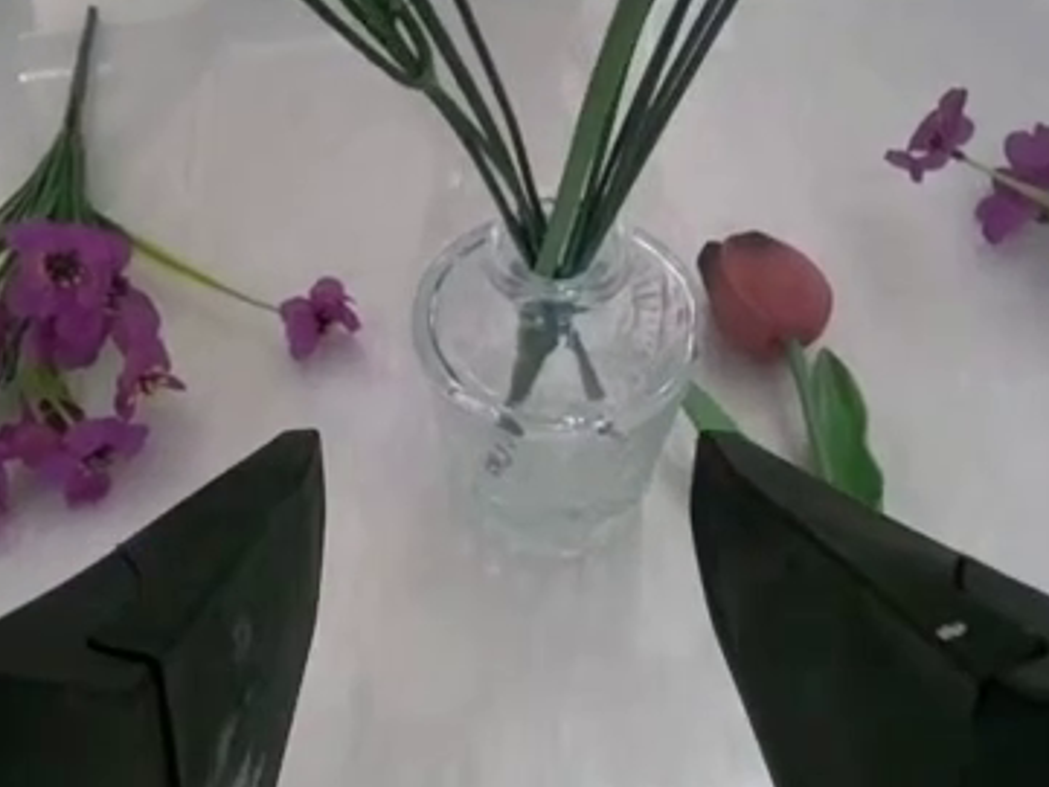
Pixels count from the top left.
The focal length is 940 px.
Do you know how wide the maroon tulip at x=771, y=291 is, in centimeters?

It measures about 3 centimeters.

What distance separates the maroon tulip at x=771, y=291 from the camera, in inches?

Close to 12 inches.

